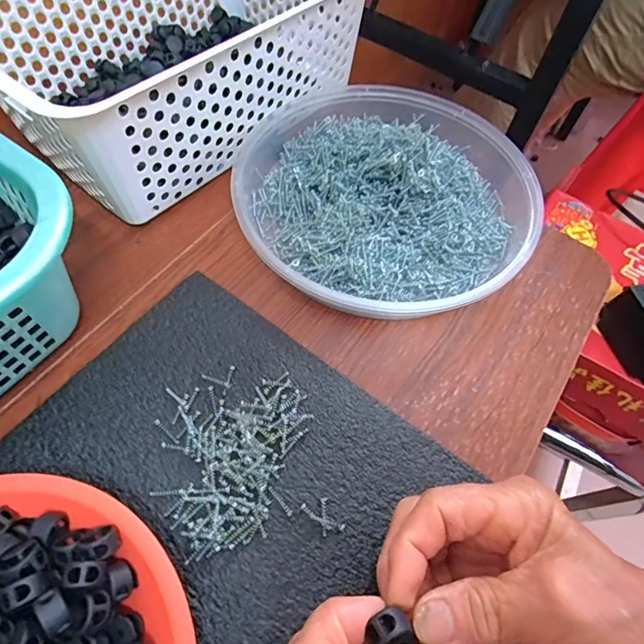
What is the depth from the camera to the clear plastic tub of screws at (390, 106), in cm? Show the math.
Edges: (231, 202), (543, 202)
Real span parallel to the image plane ≈ 25.4 cm
Span in pixels = 543 - 231 = 312 px
Focal length ≈ 430 px
Depth = focal length · real span / span in pixels = 430 · 25.4 / 312 = 35.0 cm
